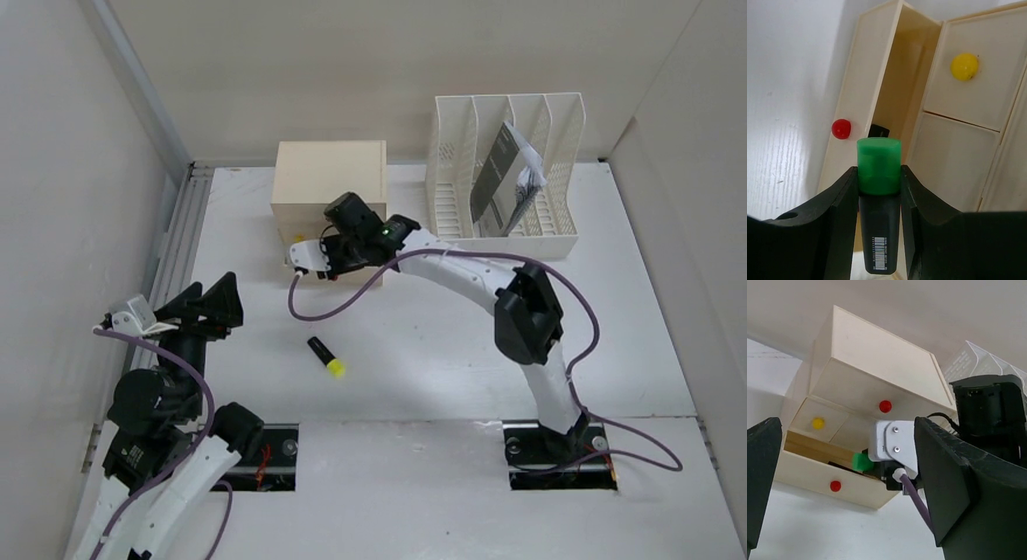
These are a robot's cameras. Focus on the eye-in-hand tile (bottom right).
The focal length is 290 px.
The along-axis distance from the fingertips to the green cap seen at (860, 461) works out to 10.8 cm.
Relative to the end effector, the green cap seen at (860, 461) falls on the right.
